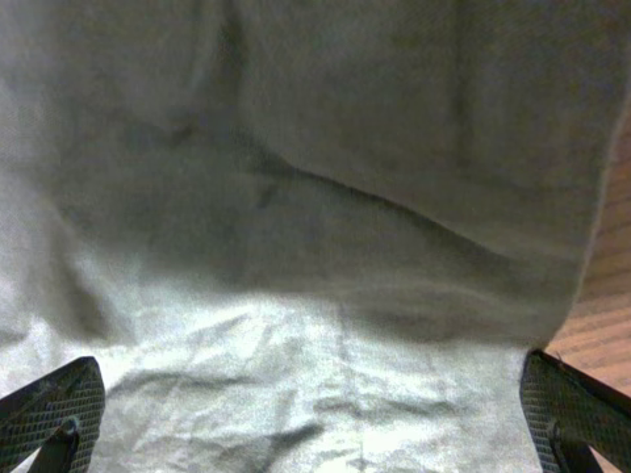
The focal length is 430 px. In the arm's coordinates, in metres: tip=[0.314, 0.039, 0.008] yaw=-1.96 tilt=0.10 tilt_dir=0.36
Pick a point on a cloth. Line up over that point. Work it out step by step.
Cloth: at (247, 196)
Going straight down, the gripper lands at: (313, 342)
Error right in the image ~ -0.016 m
Error up in the image ~ 0.040 m
Image right, in the arm's axes = (cos(yaw), sin(yaw)) = (cos(-1.96), sin(-1.96)) = (-0.379, -0.925)
Image up, in the arm's axes = (-sin(yaw), cos(yaw)) = (0.925, -0.379)
Move = error right * image right + error up * image up = -0.016 * (-0.379, -0.925) + 0.040 * (0.925, -0.379) = (0.043, 0.000) m
New position = tip + move = (0.314, 0.039) + (0.043, 0.000) = (0.357, 0.039) m
Length of the move = sqrt(0.043**2 + 0.000**2) = 0.043 m
Lined up already (within 0.02 m)? 0.043 >= 0.02, so no
